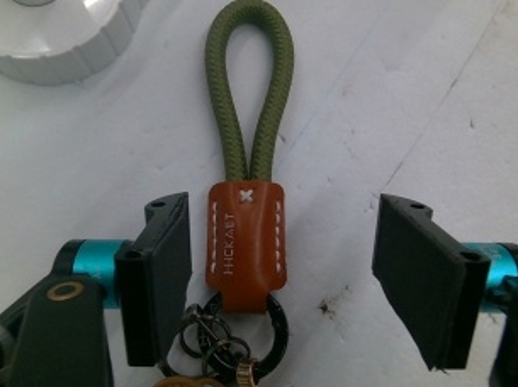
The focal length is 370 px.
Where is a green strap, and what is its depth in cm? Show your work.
Pixel: (238, 17)
Endpoints: (209, 89), (289, 89)
Size in the image = 289 - 209 = 80 px
Physical size ~ 2.7 cm
Distance from the camera = focal length * physical size / size in the image = 370 * 2.7 / 80 = 12.5 cm
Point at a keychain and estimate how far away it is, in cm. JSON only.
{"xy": [247, 274], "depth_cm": 10.9}
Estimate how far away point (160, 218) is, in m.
0.08
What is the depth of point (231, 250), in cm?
11.0
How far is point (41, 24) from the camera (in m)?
0.11
